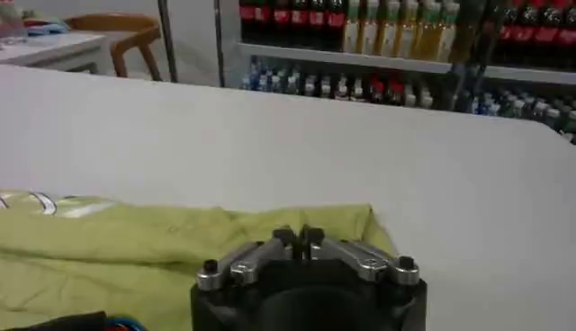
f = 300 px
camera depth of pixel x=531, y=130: 49.5 cm.
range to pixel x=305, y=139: 43.9 cm.
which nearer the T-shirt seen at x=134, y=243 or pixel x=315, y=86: The T-shirt seen at x=134, y=243.
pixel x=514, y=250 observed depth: 27.5 cm.
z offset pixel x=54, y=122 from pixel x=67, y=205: 15.3 cm.
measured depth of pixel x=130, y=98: 54.4 cm.
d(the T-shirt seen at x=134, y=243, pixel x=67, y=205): 10.2 cm.
